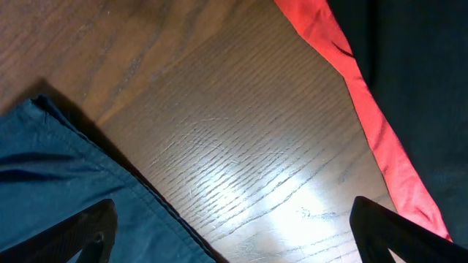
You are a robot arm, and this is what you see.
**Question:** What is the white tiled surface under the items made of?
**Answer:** It isn't white tile; it looks like brown wood.

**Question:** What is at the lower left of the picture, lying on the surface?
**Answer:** A piece of dark blue fabric.

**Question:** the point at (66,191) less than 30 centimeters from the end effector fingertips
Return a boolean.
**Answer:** true

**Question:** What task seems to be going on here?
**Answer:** The gripper seems to be handling pieces of cloth or clothing on a table, perhaps to fold or sort them.

